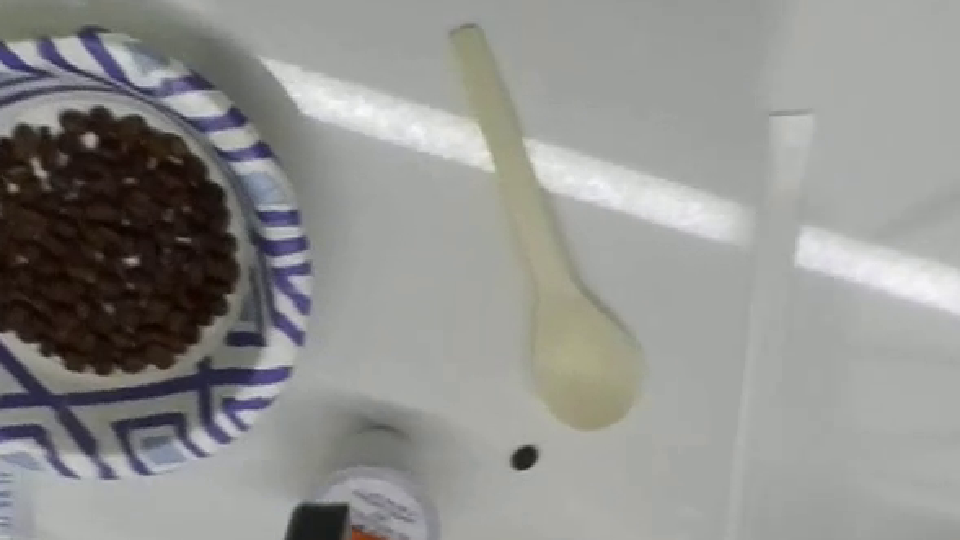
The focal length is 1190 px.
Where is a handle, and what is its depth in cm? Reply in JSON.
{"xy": [527, 204], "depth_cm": 40.7}
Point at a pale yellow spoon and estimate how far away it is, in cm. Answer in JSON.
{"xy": [584, 351], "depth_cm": 43.1}
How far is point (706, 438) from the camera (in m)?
0.446
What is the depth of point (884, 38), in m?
0.381
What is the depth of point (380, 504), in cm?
40.5
